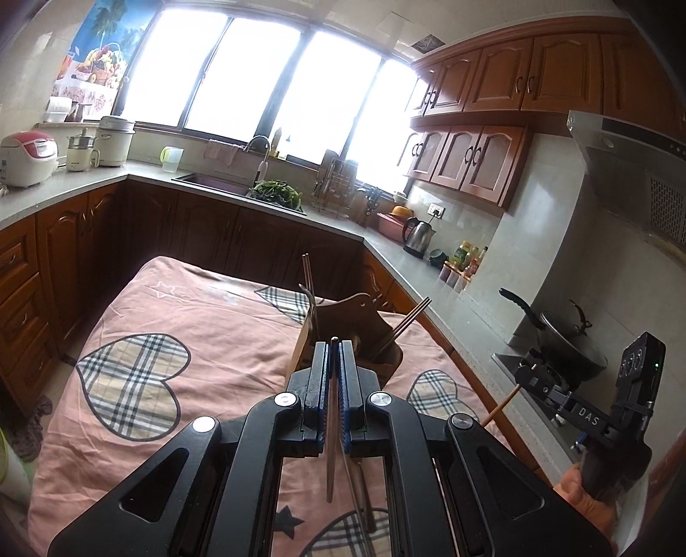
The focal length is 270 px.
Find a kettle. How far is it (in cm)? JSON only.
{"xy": [418, 232], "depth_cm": 159.4}
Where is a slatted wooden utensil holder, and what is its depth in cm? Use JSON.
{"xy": [353, 318], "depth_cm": 40.0}
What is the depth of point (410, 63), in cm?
159.9
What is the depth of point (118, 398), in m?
0.238
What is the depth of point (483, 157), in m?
1.059
